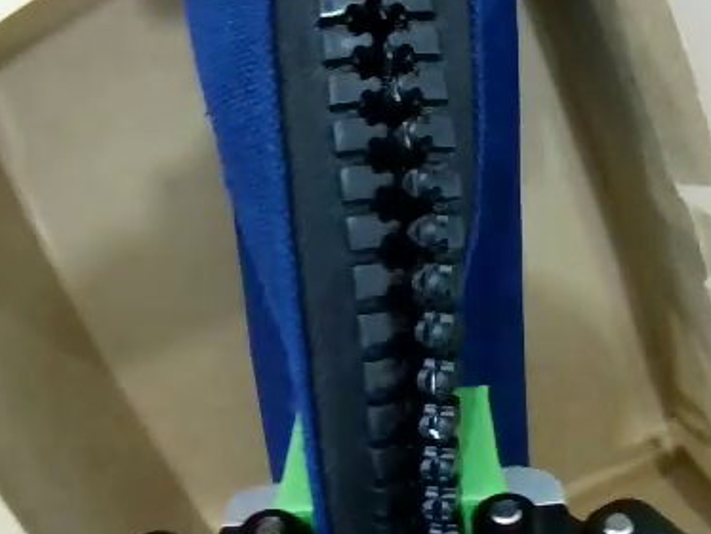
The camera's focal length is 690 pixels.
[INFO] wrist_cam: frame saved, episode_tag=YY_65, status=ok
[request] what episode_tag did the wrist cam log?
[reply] YY_65
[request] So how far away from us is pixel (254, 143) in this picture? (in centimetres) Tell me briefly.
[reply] Depth: 10.7 centimeters.
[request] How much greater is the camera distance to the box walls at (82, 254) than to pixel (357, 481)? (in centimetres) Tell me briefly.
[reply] By about 11.6 centimeters.
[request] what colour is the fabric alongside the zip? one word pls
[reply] Blue
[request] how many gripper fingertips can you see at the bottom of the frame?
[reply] Two fingertips
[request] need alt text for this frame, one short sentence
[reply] A gripper at a fabric item with a chunky zip, above a cardboard box.
